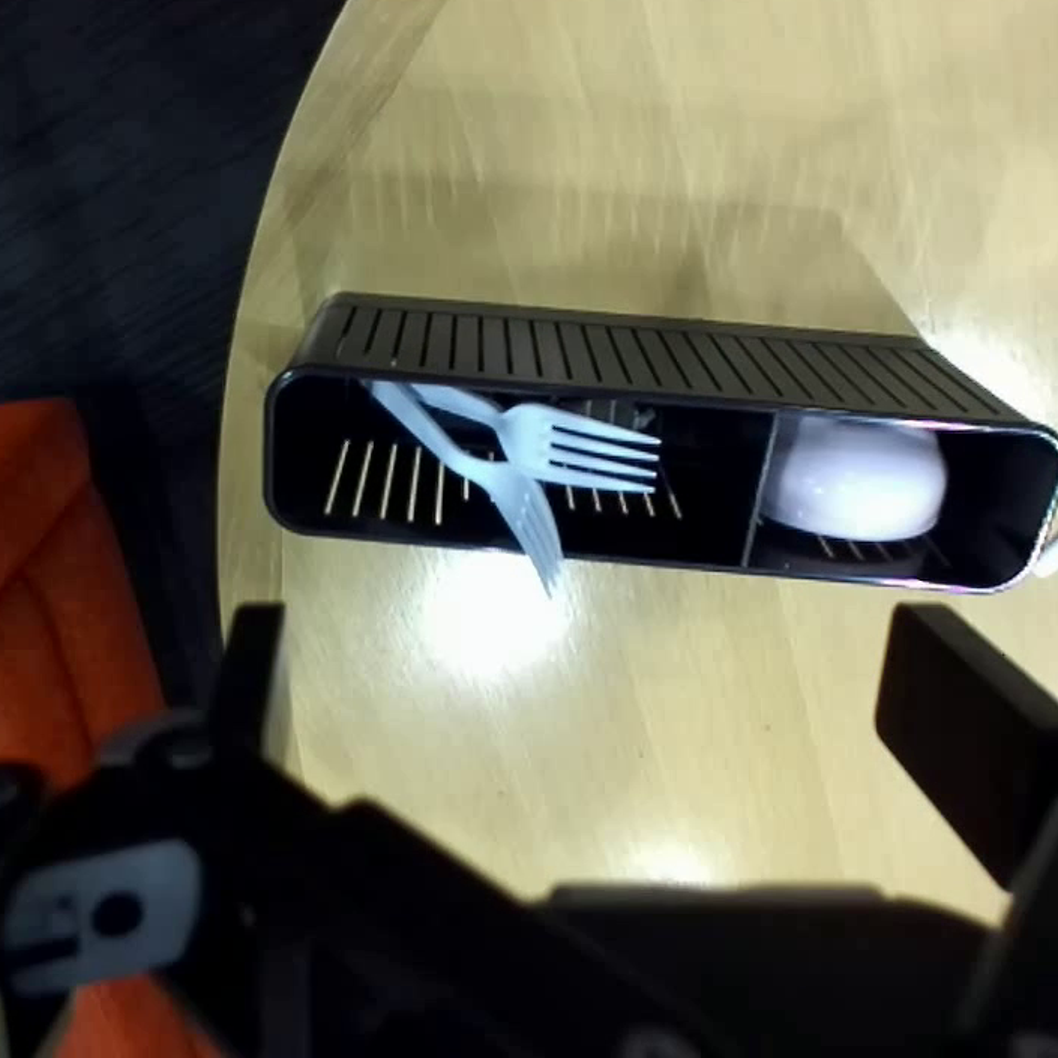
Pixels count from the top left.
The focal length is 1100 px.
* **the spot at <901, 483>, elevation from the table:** 8.5 cm
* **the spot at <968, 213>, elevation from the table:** 0.0 cm
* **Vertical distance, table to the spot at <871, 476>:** 8.6 cm
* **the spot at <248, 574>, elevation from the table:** 1.7 cm
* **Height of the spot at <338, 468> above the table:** 7.7 cm
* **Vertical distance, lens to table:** 45.2 cm
